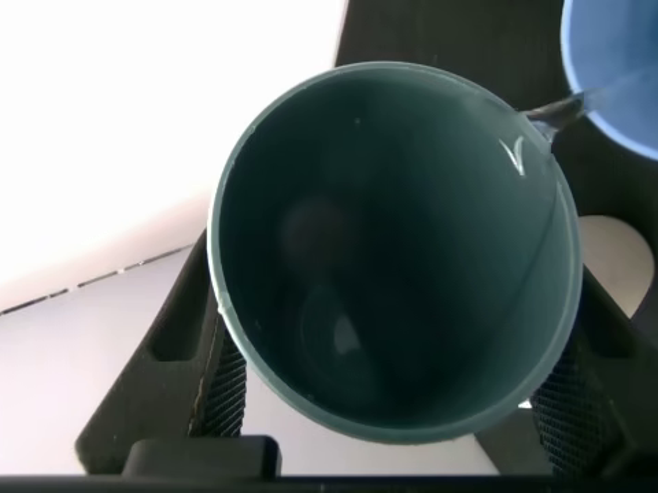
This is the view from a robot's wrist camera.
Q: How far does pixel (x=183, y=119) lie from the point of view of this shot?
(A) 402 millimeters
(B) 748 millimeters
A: (A)
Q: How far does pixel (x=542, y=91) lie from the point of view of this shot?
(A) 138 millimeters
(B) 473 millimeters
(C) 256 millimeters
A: (C)
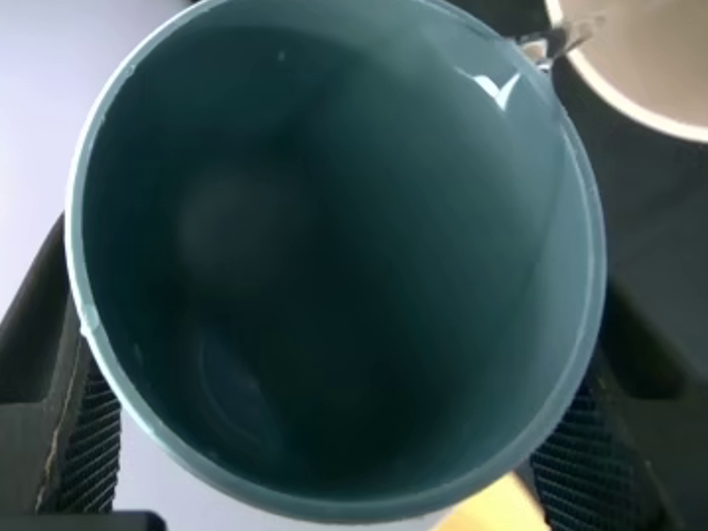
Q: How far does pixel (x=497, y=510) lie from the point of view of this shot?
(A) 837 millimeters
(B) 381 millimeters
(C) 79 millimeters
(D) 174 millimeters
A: (B)
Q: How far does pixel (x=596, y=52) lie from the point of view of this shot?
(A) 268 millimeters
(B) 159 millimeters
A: (B)
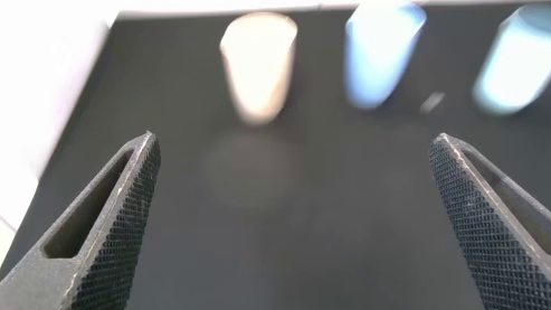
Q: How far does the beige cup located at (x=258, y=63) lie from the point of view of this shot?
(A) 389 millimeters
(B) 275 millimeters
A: (A)
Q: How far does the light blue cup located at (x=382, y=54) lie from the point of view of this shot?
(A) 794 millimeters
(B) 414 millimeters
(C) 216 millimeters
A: (B)
